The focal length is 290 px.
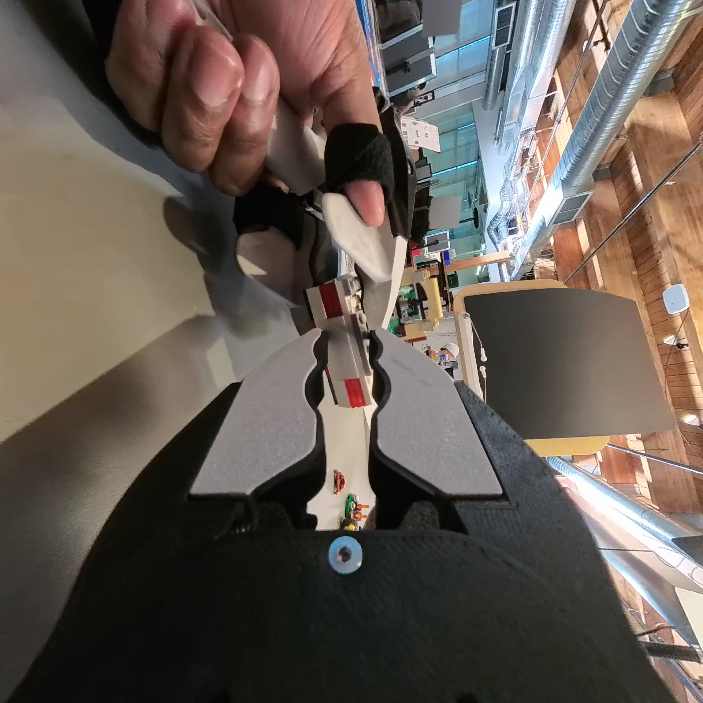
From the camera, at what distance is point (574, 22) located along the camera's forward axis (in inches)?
164.43

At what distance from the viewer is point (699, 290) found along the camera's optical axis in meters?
2.635

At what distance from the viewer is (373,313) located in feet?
0.513

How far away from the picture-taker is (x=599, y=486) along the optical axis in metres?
3.916

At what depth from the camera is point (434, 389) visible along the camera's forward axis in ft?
0.303

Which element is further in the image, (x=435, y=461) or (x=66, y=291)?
(x=66, y=291)

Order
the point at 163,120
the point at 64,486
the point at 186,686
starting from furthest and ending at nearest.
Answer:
1. the point at 163,120
2. the point at 64,486
3. the point at 186,686

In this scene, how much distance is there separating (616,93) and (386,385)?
397.8 centimetres

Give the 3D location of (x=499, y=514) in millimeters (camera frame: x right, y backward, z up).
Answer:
(30, -59, -33)

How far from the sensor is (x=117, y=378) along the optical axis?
10.9cm

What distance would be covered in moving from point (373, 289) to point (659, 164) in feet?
14.384

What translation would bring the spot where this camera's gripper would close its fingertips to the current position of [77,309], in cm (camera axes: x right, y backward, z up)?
(-9.1, 4.5, 0.6)

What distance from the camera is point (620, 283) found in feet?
12.647

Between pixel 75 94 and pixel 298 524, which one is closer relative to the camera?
pixel 75 94

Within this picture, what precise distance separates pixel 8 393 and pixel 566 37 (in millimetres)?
7147

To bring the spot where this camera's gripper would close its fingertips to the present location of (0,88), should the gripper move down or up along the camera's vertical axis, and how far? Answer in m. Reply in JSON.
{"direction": "up", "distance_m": 0.070}

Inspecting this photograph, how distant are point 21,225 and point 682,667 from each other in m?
5.453

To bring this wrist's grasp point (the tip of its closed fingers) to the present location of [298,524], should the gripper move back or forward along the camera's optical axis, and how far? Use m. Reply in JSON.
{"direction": "forward", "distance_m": 0.050}

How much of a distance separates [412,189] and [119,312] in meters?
0.147

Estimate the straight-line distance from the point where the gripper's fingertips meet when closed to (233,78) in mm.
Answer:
100

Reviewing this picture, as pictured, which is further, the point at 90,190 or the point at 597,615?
the point at 90,190

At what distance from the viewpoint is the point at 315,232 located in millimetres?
173

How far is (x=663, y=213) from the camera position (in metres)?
2.785

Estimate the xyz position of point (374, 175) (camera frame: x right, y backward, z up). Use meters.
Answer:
(0.010, -0.126, 0.075)

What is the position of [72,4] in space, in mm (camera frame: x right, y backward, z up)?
(-105, -111, 130)

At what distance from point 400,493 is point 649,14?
3682 mm

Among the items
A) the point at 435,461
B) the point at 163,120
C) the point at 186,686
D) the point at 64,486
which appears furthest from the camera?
the point at 163,120
